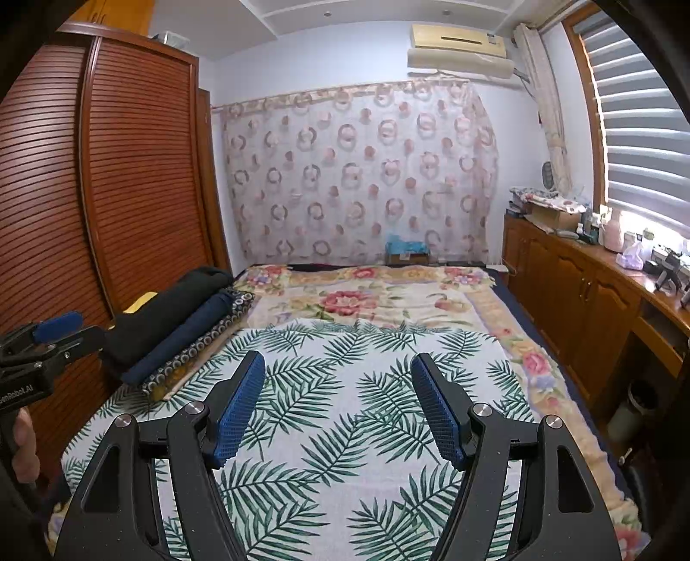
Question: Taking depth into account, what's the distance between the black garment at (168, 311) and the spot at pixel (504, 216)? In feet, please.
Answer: 7.7 feet.

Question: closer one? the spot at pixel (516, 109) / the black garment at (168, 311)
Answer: The black garment at (168, 311).

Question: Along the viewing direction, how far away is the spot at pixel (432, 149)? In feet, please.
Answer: 5.9 feet.

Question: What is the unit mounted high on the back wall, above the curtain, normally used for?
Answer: It is an air conditioner, used to cool or heat the room.

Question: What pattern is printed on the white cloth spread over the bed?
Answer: Green palm-like leaves

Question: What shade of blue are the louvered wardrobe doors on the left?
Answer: They're reddish-brown, not blue.

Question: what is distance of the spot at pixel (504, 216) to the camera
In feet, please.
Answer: 6.2 feet.

